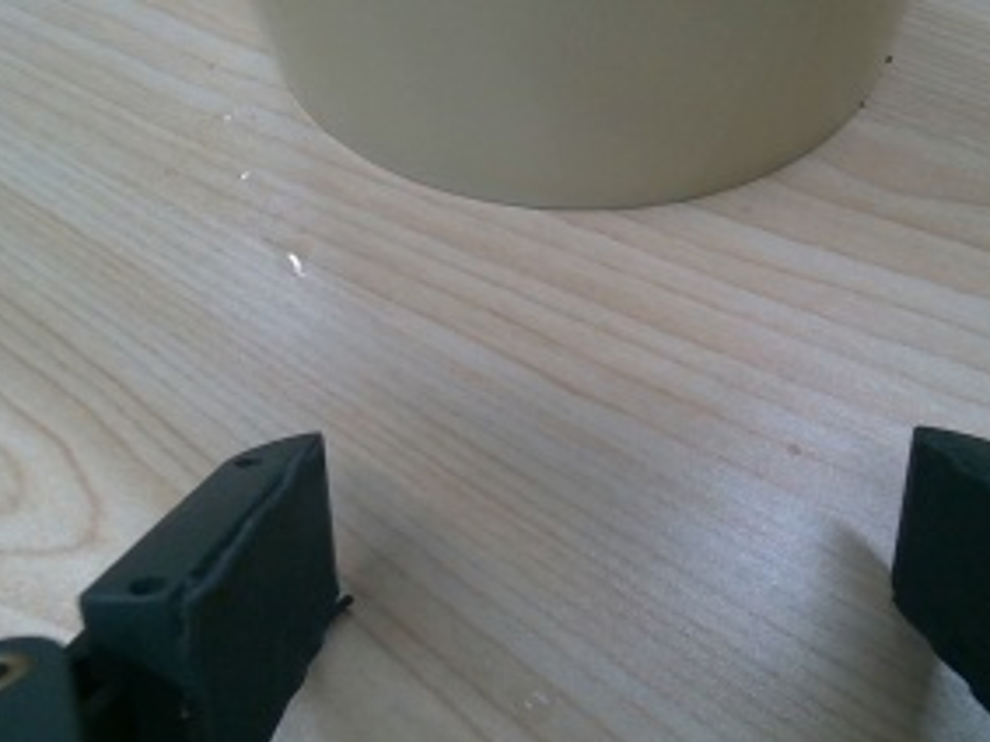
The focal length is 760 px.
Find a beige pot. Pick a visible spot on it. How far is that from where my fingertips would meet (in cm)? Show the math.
Where the fingertips would meet: at (611, 463), depth ≈ 11.2 cm
Beige pot: at (543, 103), depth ≈ 11.8 cm
Ahead = object depth - fingertip depth = 11.8 - 11.2 = 0.6 cm
Right of the fingertips ≈ -1.0 cm
Down from the fingertips ≈ -5.6 cm
Distance = sqrt(ahead^2 + right^2 + down^2) = sqrt(0.6^2 + (-1.0)^2 + (-5.6)^2) = 5.7 cm
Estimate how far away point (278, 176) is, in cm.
14.1
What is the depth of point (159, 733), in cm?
5.7
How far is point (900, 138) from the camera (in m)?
0.147
